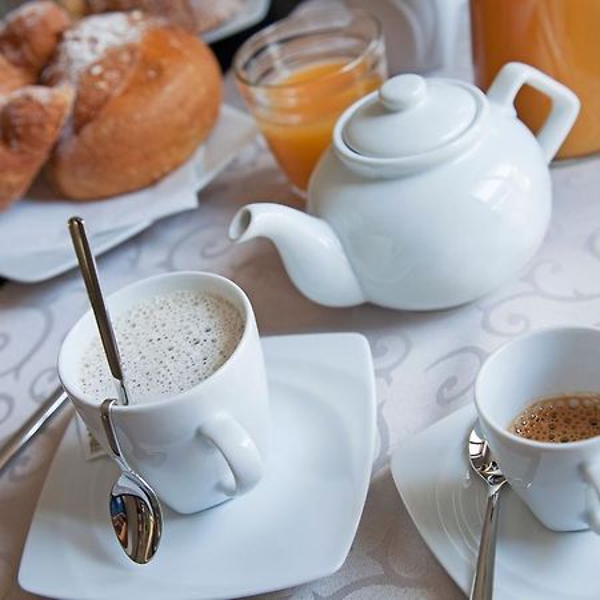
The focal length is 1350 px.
**Question:** the bread roll located at (131, 103) or the white teapot nearer to camera
**Answer:** white teapot

**Question:** ok so the glass of orange juice and the espresso cup located at (192, 419), which one is further away from the camera in this shot
**Answer:** glass of orange juice

**Question:** Give me the direct distance from the surface at (104, 35) to the white teapot located at (422, 194). Report lengths in meters. Leave out the unit.
**Answer:** 0.293

**Question:** How far does the surface at (456, 123) lie from the point of view of this shot in meters? Leave out the unit.
**Answer:** 0.631

